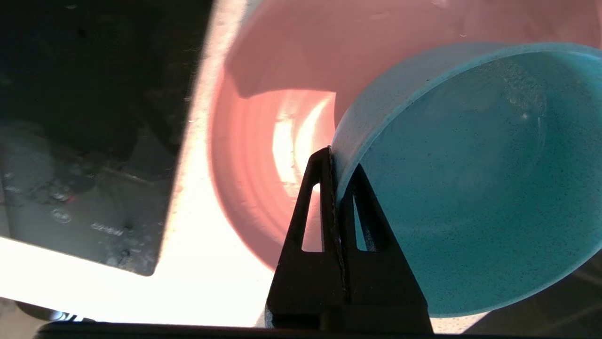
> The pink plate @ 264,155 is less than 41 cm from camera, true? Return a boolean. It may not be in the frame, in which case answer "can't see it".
true
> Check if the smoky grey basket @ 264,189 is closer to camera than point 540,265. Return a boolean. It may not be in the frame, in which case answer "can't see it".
can't see it
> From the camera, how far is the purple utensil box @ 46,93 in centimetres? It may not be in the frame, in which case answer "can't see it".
can't see it
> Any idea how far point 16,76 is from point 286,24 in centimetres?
Best guess: 14.8 cm.
